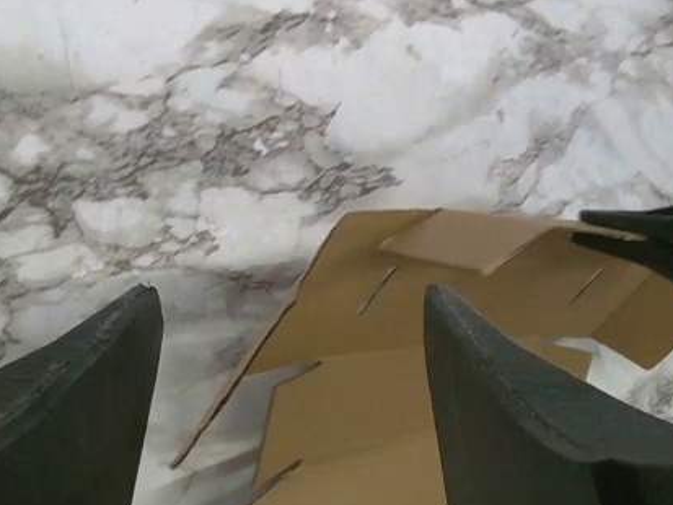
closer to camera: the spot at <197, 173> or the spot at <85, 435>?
spot at <85, 435>

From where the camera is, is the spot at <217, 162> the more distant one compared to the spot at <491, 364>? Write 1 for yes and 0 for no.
1

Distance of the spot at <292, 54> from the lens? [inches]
14.7

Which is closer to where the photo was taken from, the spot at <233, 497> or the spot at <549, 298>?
spot at <233, 497>

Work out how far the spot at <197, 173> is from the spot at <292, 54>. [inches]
3.5

